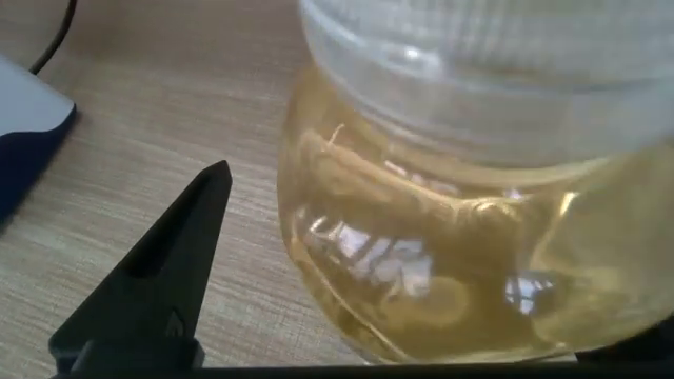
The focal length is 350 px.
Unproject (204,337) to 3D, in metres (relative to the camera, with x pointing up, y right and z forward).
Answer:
(-0.064, -0.055, 0.145)

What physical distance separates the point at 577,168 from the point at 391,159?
0.102 metres

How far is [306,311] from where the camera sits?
15.2 centimetres

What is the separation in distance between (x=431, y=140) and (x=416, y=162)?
1.8 centimetres

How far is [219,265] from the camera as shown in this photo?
15.9 centimetres

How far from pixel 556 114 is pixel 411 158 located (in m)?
0.091

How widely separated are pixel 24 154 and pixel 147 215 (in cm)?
9.7

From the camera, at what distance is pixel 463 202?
0.185m

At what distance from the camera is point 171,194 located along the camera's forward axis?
0.588 ft

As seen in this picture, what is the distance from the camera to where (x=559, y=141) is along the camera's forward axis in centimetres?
19.7

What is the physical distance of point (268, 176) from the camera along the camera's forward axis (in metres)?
0.178

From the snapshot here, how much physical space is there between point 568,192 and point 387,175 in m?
0.097

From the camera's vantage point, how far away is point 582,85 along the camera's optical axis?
207 millimetres

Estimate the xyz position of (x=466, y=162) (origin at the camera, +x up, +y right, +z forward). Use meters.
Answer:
(0.014, 0.075, 0.198)

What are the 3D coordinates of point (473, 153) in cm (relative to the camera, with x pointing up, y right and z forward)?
(2.0, 8.0, 20.0)

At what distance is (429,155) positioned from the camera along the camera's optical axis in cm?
20.3

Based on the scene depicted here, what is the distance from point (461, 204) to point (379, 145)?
0.195ft

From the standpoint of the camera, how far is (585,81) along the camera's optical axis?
0.682ft
